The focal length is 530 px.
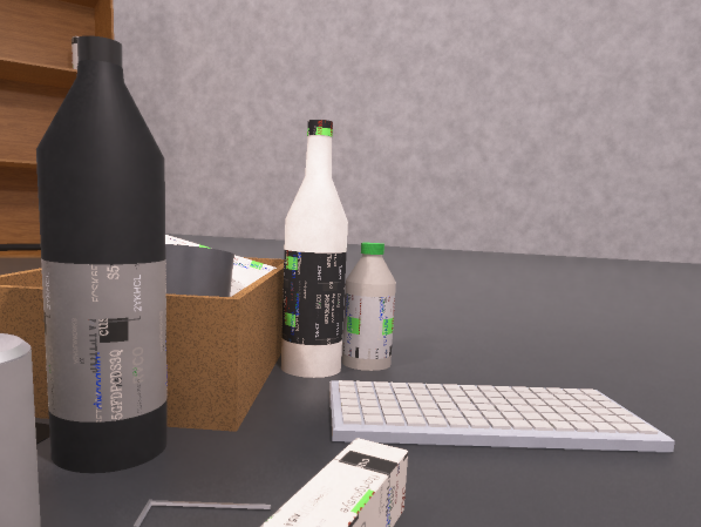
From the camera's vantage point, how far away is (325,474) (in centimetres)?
30.4

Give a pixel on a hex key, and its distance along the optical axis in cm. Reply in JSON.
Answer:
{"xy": [197, 506], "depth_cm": 33.4}

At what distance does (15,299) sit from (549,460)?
0.482 metres

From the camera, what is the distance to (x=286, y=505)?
0.269 meters

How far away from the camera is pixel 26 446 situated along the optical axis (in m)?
0.266

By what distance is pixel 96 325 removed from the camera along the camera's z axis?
1.185 feet

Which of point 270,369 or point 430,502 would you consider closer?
point 430,502

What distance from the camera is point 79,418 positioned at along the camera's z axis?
36.6 centimetres

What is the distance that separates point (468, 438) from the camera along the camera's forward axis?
1.485 feet

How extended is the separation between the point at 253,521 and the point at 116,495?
0.329 feet

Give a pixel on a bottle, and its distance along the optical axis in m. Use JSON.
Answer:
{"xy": [368, 311], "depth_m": 0.655}

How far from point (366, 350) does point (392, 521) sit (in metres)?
0.340

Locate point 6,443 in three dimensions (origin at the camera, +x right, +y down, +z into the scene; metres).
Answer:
(-0.174, 0.091, 0.253)

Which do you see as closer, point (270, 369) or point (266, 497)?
point (266, 497)

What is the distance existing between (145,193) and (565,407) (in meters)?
0.432

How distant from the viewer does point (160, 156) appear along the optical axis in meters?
0.389

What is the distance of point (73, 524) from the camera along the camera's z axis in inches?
12.18

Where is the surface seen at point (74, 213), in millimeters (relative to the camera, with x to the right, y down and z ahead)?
(-188, -34, 352)
